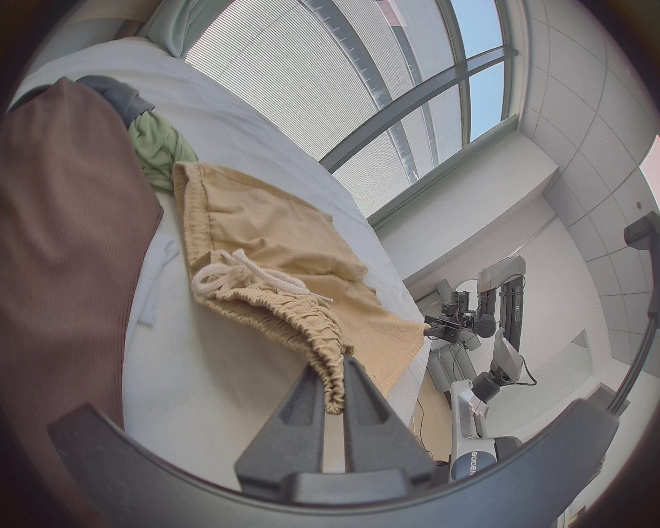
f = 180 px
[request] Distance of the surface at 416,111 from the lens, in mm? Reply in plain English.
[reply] The distance between the lens and the surface at 416,111 is 1144 mm.
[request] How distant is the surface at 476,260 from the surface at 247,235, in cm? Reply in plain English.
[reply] The distance from the surface at 247,235 to the surface at 476,260 is 296.2 cm.
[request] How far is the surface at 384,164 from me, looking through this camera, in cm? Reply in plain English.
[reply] Looking through the camera, the surface at 384,164 is about 158.5 cm away.
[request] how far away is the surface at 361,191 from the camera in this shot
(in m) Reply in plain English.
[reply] The distance between the lens and the surface at 361,191 is 1.802 m.
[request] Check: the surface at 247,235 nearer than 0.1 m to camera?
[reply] No.
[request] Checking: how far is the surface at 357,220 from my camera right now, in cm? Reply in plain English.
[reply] In this image, the depth of the surface at 357,220 is roughly 106.4 cm.
